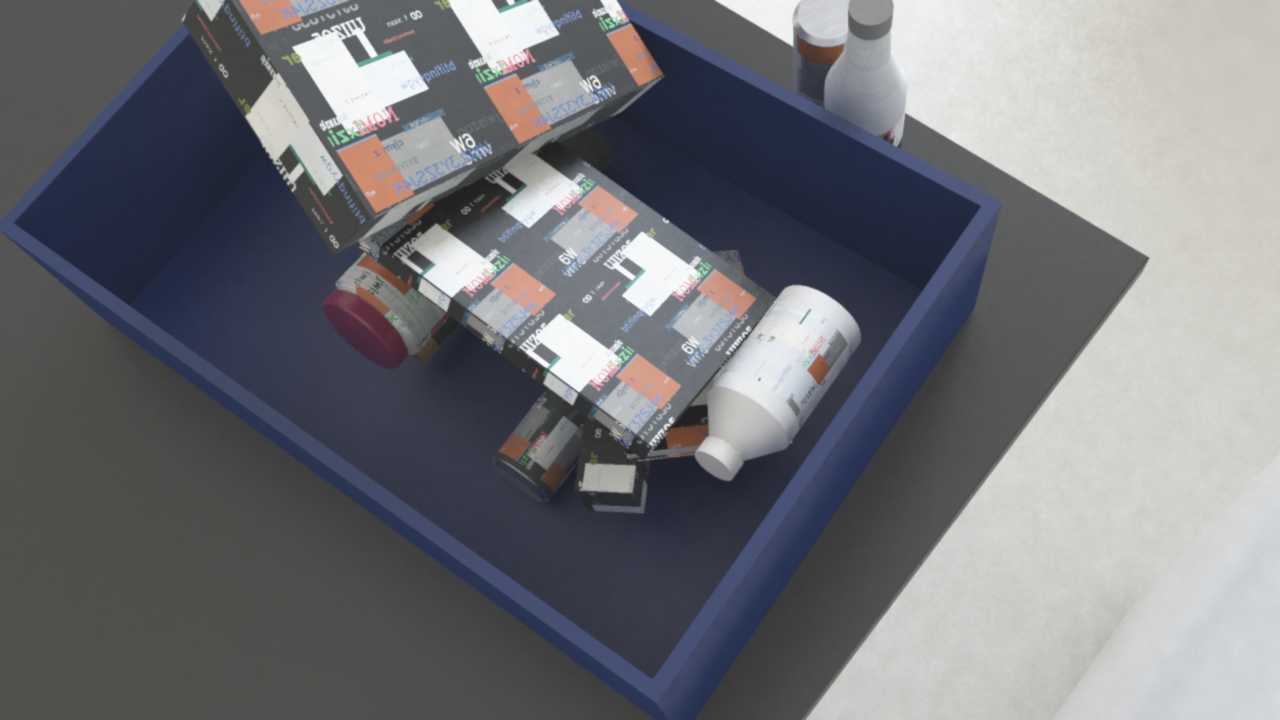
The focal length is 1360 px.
Less than 0.73 m between the lens and the spot at pixel (254, 292)? (Y/N)
N
Quick one: depth of the bottle seen at (776, 379)? [m] Reply in plain English.
Estimated at 0.891 m.
Depth to the book seen at (579, 289), please. [m] Reply in plain English.
Looks like 0.898 m.
Measure the straight-line distance from the spot at pixel (254, 292) to the bottle seen at (776, 379). [m] Reply in plain English.
I'd say 0.489 m.
Please estimate how far the book seen at (579, 289) lies from the spot at pixel (478, 226). [m] Reply in plain English.
Around 0.080 m.
Could you figure out which of the spot at pixel (478, 226) and the spot at pixel (839, 683) is farther away? Reply in plain English.
The spot at pixel (839, 683) is the more distant one.
Where along the depth axis is the spot at pixel (65, 443), counting from the camera? [m] Reply in plain English.
1.111 m, roughly.
